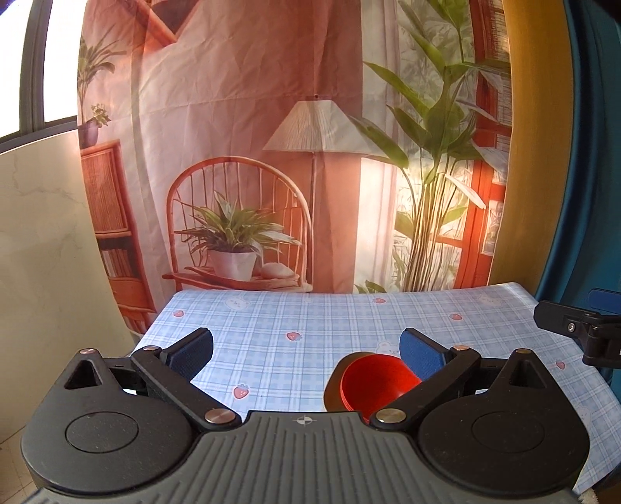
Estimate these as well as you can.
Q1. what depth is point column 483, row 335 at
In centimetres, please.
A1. roughly 48.1 centimetres

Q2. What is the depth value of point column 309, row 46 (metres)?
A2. roughly 0.493 metres

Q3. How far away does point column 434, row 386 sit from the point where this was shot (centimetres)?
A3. roughly 6.9 centimetres

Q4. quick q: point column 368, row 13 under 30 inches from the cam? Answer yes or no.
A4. yes

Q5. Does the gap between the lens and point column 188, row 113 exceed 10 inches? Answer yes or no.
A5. yes

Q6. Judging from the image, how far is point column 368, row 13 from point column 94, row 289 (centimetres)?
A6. roughly 123.4 centimetres

